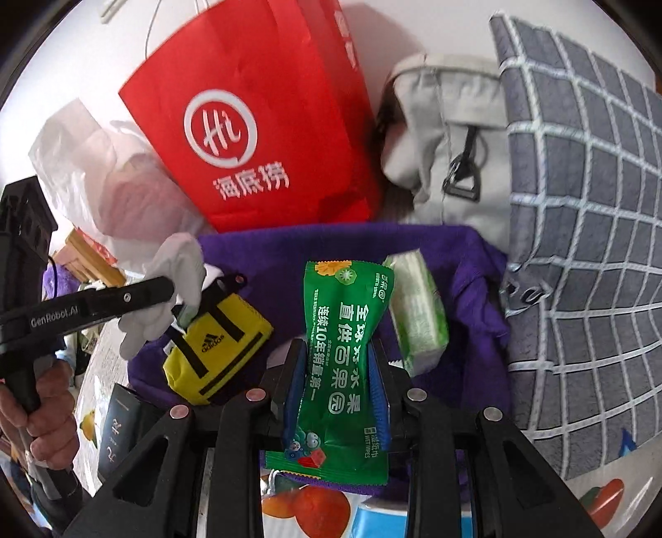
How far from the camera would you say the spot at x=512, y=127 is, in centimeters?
10.1 cm or so.
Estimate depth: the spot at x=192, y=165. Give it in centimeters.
Looks like 22.8 cm.
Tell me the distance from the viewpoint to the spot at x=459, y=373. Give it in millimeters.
The camera is 157 mm from the spot at x=459, y=373.
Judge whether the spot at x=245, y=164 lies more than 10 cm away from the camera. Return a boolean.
True
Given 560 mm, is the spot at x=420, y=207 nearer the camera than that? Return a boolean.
True
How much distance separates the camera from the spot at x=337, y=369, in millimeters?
112 mm from the camera.
